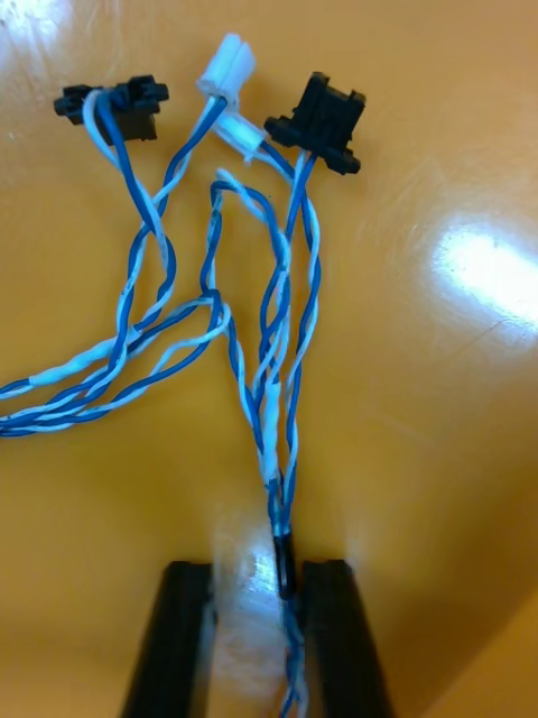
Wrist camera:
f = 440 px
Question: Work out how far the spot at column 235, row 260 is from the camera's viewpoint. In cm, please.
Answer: It's 7.9 cm away.

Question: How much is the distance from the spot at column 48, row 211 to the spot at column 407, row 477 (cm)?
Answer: Looks like 8.7 cm.

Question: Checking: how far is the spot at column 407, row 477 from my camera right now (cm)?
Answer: It's 9.6 cm away.

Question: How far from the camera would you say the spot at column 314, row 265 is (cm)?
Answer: The depth is 7.9 cm.

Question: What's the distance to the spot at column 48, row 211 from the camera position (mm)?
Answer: Somewhere near 75 mm.

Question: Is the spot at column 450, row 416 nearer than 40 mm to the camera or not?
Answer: No.

